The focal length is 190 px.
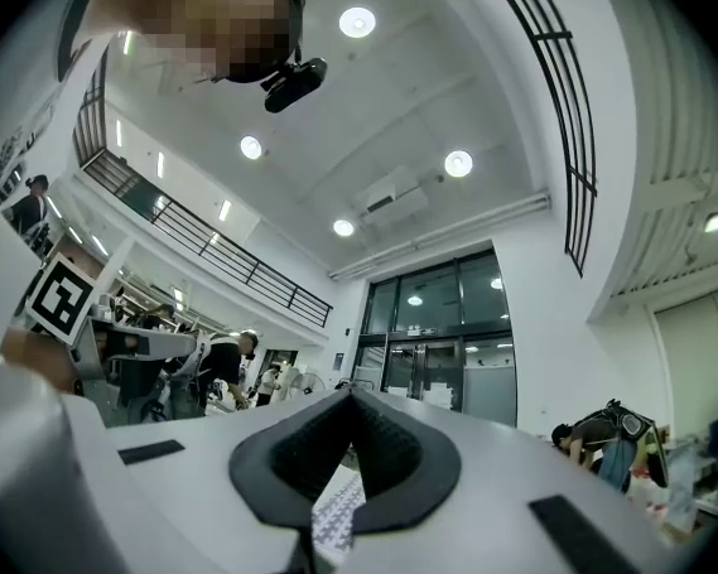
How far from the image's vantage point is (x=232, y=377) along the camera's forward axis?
4.888ft

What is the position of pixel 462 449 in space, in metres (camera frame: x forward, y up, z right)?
(0.051, -0.057, 0.038)

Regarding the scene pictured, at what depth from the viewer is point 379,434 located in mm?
76

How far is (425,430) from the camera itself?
63mm

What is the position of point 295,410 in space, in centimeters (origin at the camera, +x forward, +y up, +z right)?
(7.2, -5.4, -2.7)

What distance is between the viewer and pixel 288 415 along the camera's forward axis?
6.7 cm

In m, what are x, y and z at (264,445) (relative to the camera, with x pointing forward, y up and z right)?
(0.051, -0.057, -0.033)

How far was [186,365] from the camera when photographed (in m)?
1.111

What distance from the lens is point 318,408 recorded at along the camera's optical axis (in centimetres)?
7.8

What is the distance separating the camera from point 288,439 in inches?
2.29

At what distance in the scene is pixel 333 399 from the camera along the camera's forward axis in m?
0.088

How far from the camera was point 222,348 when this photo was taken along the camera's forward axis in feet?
4.899
